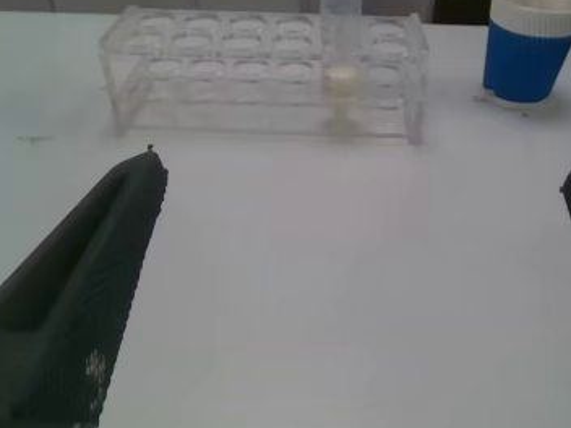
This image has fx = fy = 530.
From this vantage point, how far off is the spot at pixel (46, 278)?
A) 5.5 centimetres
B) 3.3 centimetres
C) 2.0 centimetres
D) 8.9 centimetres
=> D) 8.9 centimetres
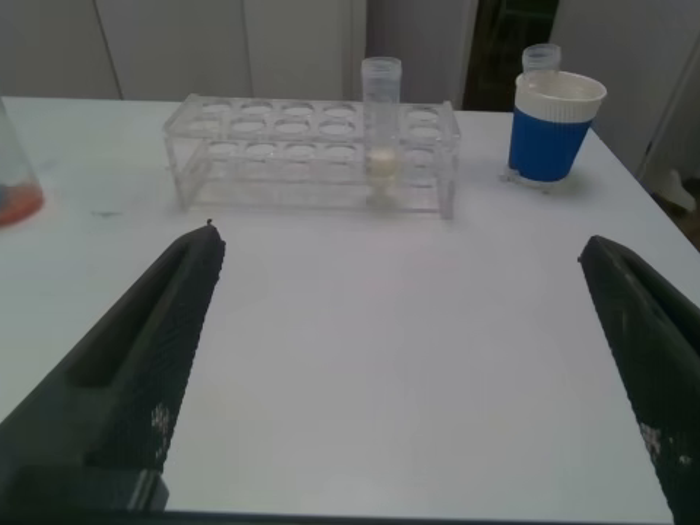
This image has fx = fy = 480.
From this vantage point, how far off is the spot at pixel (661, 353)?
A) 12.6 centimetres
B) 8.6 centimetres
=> B) 8.6 centimetres
